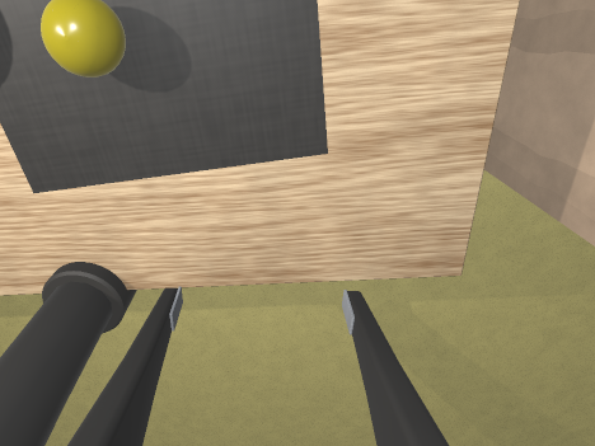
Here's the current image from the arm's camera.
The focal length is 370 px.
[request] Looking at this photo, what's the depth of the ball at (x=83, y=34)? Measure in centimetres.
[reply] 23.7 cm.
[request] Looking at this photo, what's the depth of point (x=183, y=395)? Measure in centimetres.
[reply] 153.7 cm.
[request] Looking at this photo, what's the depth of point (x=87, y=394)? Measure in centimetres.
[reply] 150.9 cm.
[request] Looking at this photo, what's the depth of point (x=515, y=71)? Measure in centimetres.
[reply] 61.6 cm.
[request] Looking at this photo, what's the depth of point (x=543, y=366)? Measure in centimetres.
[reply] 154.0 cm.
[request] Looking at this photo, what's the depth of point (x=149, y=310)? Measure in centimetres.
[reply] 131.2 cm.
